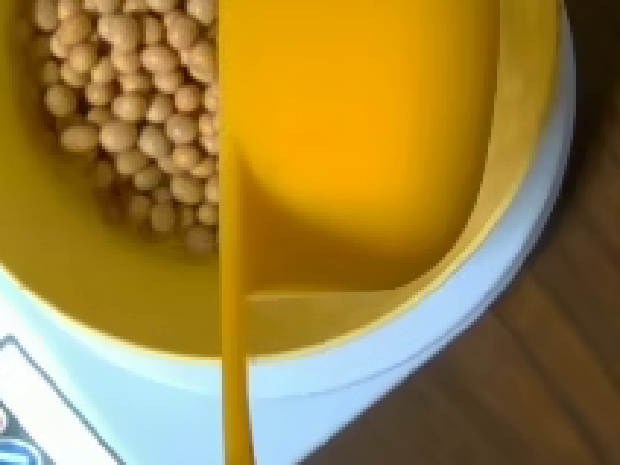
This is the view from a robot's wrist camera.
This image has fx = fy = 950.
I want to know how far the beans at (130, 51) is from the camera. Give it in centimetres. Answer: 19.5 centimetres
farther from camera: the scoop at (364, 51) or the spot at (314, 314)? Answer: The spot at (314, 314)
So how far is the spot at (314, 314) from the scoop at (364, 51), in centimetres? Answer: 8.2 centimetres
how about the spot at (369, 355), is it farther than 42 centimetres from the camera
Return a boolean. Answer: False
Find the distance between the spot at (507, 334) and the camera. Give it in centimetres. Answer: 25.6 centimetres
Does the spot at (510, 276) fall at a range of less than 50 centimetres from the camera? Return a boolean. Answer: True
